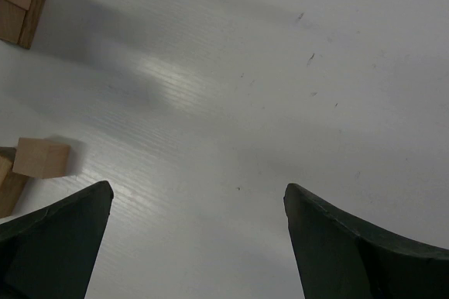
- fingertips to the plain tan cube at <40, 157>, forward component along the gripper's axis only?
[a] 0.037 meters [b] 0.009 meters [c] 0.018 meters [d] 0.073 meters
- [d] 0.073 meters
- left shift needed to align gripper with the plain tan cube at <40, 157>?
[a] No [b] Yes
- [b] Yes
